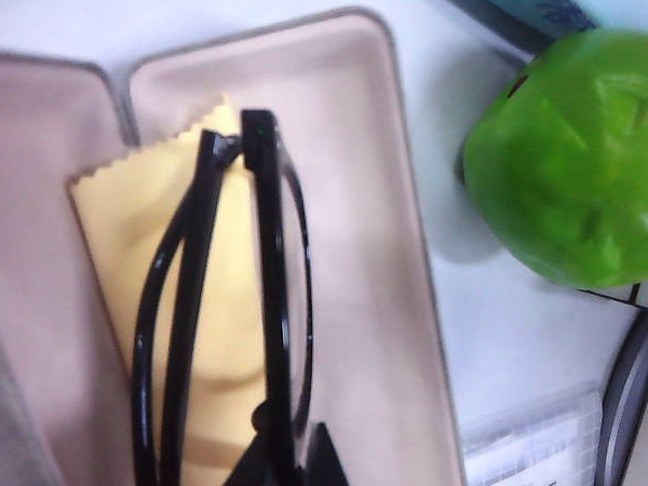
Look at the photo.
how far between the yellow cloth at pixel 129,243 and the spot at pixel 339,442 0.104 meters
how far between the spot at pixel 525,461 and the spot at pixel 341,179 0.163 meters
how far between the spot at pixel 272,327 and the spot at pixel 307,251 0.077 meters
how far between the spot at pixel 188,70 and the spot at pixel 189,294 0.066 meters
Looking at this photo, what's the depth of the yellow cloth at pixel 129,243? 0.120 meters
